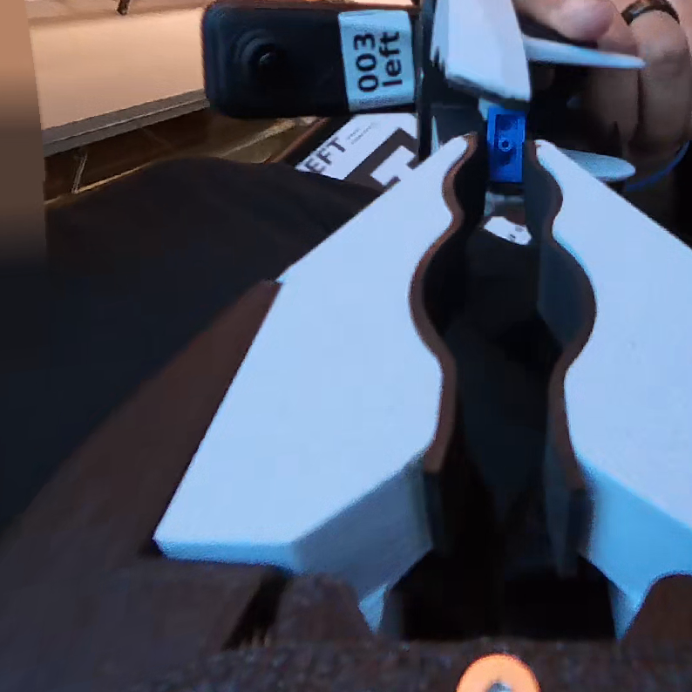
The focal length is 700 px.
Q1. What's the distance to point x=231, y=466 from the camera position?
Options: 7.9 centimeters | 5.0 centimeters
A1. 7.9 centimeters

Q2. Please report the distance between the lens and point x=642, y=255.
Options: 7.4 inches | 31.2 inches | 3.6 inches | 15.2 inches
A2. 3.6 inches

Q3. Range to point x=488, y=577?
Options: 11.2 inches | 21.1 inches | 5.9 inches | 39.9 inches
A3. 11.2 inches

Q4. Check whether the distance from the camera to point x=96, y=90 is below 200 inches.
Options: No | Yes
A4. Yes

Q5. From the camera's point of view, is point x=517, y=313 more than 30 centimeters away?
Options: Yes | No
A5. Yes

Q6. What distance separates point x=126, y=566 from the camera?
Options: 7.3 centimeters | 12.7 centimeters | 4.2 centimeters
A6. 7.3 centimeters

